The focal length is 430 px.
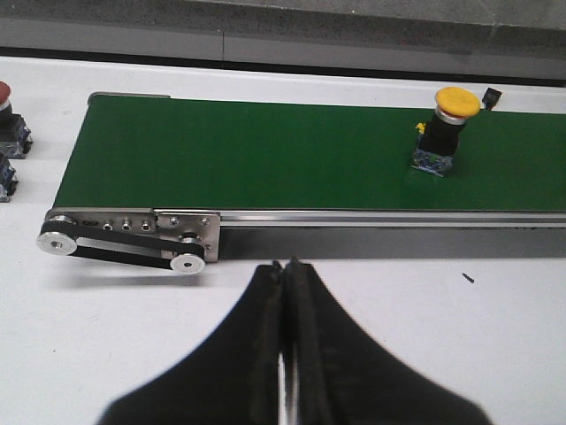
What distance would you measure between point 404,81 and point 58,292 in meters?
0.531

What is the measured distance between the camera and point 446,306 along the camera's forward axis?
396mm

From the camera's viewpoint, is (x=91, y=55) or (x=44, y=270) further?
(x=91, y=55)

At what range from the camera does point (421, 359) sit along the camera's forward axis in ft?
1.176

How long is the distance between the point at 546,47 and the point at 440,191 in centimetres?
39.9

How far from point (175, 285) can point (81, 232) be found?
3.66 inches

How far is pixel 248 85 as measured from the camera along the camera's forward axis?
0.596 m

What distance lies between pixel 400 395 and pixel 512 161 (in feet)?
1.420

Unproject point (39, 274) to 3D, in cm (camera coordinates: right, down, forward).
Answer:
(-20.6, 6.8, 36.9)

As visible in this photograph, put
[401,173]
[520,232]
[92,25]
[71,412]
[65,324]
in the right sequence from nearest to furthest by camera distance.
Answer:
[71,412]
[65,324]
[401,173]
[520,232]
[92,25]

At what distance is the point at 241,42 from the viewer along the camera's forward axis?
0.594 metres

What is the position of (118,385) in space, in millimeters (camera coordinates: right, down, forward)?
(-119, 139, 317)

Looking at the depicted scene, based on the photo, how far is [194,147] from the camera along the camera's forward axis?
0.399m

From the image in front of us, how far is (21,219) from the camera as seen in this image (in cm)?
40.6

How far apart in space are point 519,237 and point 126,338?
39.8 cm

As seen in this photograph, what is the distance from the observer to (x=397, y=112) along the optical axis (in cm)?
47.4

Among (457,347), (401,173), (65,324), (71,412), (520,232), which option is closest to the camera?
(71,412)

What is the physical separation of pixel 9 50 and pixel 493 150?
0.609 meters

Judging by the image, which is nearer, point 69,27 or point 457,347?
point 457,347

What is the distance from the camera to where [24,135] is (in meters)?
0.454

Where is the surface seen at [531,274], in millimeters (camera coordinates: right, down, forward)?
(243, 80, 429)

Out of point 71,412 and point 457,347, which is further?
point 457,347

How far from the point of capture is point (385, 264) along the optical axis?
1.378 feet
